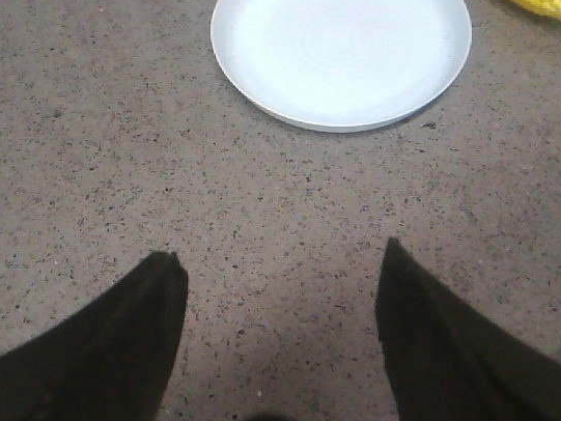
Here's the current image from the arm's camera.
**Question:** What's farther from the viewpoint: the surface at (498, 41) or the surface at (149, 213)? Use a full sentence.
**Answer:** Given the surface at (498, 41) and the surface at (149, 213), the farther one from the lens is the surface at (498, 41).

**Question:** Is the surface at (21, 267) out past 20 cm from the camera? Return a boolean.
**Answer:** True

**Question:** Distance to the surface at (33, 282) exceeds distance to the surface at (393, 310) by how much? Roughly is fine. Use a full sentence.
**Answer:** The extra depth of the surface at (33, 282) over the surface at (393, 310) is 19 cm.

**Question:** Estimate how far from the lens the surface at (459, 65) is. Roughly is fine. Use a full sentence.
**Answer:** From the viewpoint of this photo, the surface at (459, 65) is 33 cm away.

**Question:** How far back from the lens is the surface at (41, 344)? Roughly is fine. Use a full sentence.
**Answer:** Looking through the camera, the surface at (41, 344) is about 8 cm away.

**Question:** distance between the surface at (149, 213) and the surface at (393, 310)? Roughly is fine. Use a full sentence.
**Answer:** distance from the surface at (149, 213) to the surface at (393, 310) is roughly 23 cm

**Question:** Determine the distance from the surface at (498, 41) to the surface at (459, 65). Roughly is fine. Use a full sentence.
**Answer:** In the real scene, the surface at (498, 41) and the surface at (459, 65) are separated by 6 cm, point to point.

